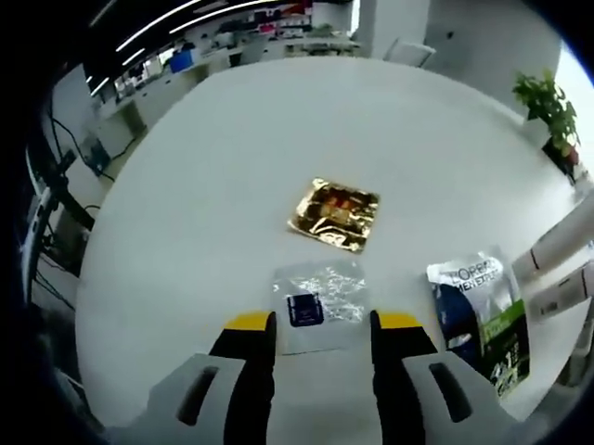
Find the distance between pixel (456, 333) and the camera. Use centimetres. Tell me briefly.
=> Approximately 10.3cm.
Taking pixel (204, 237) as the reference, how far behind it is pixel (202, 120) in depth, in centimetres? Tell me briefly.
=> Something like 13.0cm.
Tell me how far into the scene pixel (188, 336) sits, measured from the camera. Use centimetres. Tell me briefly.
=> Approximately 10.9cm.
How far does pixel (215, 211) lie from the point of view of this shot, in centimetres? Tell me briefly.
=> 16.9cm.
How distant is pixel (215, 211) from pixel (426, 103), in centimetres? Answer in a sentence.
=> I'd say 45.8cm.
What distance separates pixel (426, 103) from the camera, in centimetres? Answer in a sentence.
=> Pixel (426, 103) sits about 32.2cm away.
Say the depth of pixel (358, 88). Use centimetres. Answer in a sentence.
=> I'd estimate 33.9cm.
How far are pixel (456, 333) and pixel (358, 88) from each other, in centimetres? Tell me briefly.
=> 44.8cm
